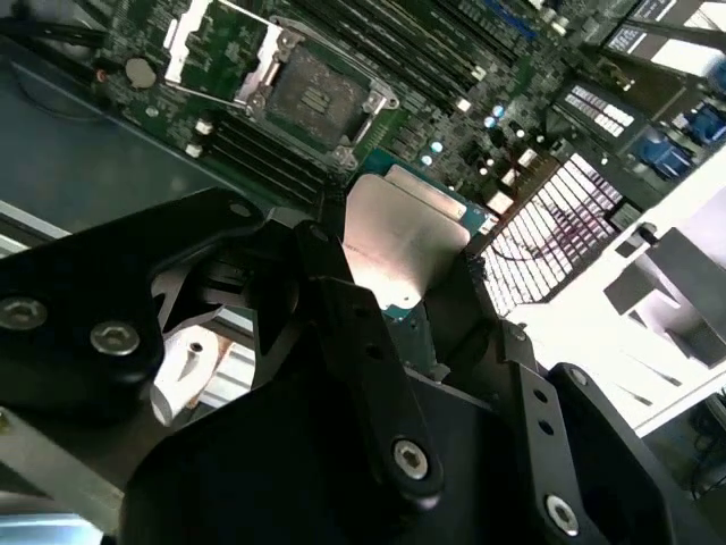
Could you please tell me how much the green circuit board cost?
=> I'm sorry, but the photo can't tell me what the circuit board cost.
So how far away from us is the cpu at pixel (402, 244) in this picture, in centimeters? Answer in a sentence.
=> From where the picture was taken, the cpu at pixel (402, 244) is about 14.7 cm away.
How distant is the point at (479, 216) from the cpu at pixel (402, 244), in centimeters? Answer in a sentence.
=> Between the cpu at pixel (402, 244) and the point at (479, 216), the distance is 2.6 cm.
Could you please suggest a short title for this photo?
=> Robot gripper above a circuit board
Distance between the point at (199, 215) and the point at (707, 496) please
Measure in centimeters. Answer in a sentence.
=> The point at (199, 215) and the point at (707, 496) sit about 284.7 cm from each other.
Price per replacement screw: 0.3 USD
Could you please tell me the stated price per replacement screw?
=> 0.3 USD
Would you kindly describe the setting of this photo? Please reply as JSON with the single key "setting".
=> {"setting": "a workspace with an exposed green circuit board beneath a black gripper"}
